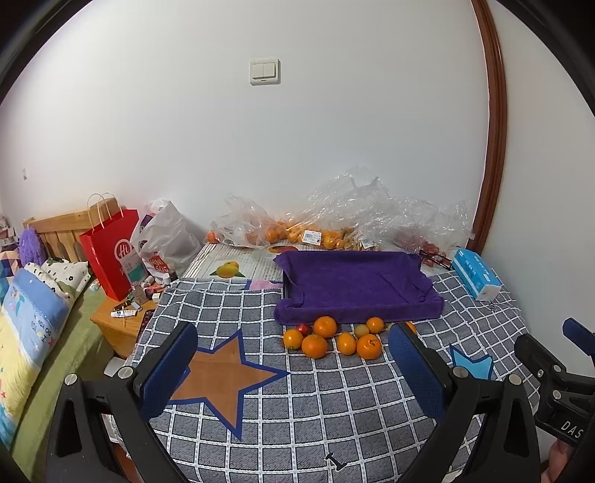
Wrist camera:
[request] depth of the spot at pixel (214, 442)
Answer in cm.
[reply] 21.7
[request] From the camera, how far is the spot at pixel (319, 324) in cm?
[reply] 38.3
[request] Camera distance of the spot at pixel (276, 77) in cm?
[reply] 51.6
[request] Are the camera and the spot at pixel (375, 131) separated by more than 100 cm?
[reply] No.
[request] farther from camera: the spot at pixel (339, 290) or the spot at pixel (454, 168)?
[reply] spot at pixel (454, 168)
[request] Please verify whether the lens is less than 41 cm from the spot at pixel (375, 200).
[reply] No.
